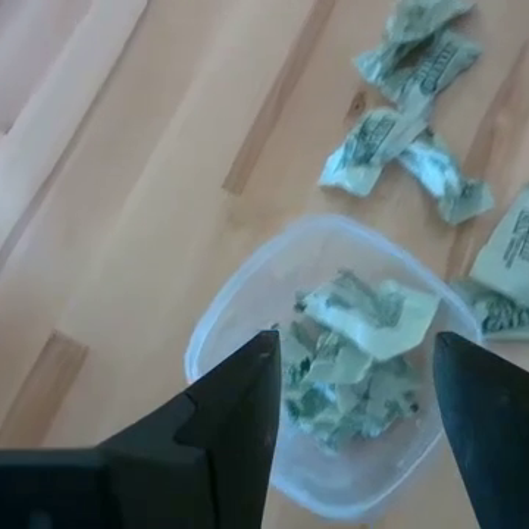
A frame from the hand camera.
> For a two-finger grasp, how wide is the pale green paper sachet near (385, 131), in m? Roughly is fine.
Roughly 0.02 m
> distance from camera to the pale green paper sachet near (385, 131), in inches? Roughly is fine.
Roughly 9 in
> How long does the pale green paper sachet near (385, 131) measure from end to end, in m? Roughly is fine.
Roughly 0.05 m
